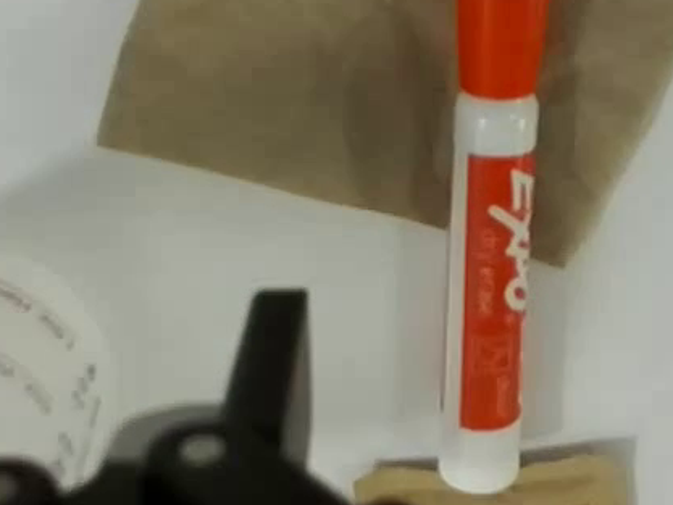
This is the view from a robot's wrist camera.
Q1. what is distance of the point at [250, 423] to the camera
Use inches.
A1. roughly 4.9in

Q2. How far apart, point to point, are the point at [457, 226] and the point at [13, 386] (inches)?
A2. roughly 3.6in

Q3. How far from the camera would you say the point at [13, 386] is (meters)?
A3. roughly 0.221m

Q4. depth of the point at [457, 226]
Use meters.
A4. roughly 0.242m

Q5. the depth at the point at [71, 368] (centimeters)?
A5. roughly 24.4cm

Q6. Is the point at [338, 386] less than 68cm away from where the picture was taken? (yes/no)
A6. yes

